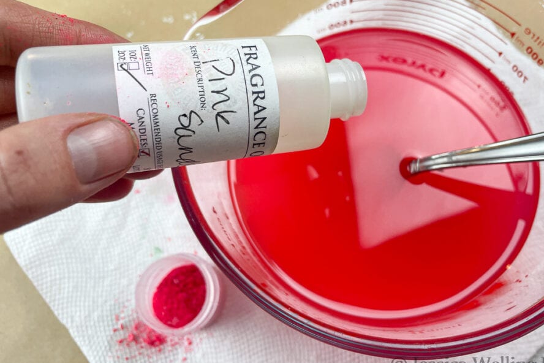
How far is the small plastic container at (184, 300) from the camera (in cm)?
17.3
